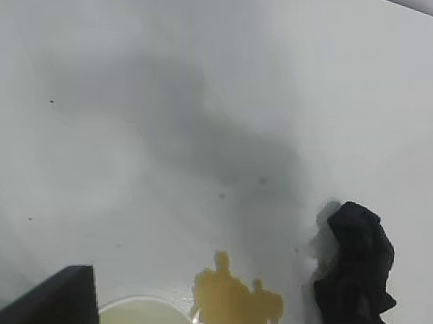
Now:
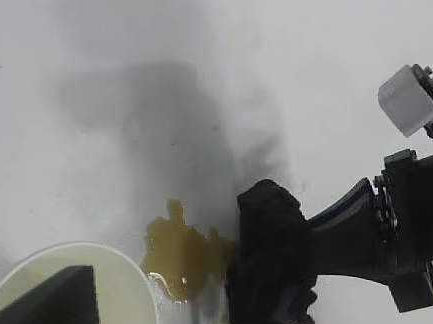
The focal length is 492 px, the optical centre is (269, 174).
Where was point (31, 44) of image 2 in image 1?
[98, 106]
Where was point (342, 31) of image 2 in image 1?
[385, 86]
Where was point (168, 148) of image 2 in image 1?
[217, 201]
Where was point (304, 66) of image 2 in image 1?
[348, 121]
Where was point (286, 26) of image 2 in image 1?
[330, 83]
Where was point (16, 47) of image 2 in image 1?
[85, 109]
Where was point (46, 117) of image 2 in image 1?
[108, 173]
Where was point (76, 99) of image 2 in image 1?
[135, 156]
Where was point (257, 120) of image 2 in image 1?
[302, 174]
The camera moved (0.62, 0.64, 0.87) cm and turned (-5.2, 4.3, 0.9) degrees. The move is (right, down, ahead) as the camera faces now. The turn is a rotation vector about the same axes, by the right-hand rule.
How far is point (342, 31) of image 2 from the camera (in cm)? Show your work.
Match in image 1: (385, 86)
Lens distortion: small
Without the rotation = (385, 86) rotated by (5.2, -4.3, -0.9) degrees = (347, 39)
Shift in y = 39 - 31 = 8 px, too small to triangulate
Depth by eye ~ 49.8 cm
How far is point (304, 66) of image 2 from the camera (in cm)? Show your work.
Match in image 1: (348, 121)
Lens distortion: small
Without the rotation = (348, 121) rotated by (5.2, -4.3, -0.9) degrees = (310, 75)
Shift in y = 75 - 66 = 9 px, too small to triangulate
Depth by eye ~ 44.7 cm
